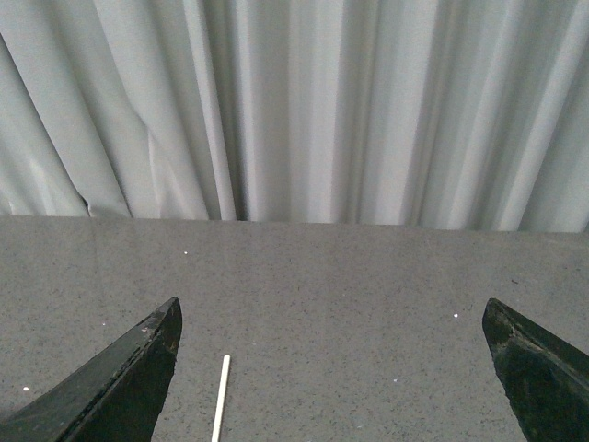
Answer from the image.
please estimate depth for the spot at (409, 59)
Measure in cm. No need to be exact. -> 56 centimetres
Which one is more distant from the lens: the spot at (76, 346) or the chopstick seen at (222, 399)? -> the spot at (76, 346)
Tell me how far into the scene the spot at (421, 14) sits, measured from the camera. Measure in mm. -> 523 millimetres
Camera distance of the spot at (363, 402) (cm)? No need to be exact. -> 38 centimetres
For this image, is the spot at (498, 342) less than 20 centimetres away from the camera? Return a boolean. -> true
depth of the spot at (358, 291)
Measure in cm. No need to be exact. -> 54 centimetres
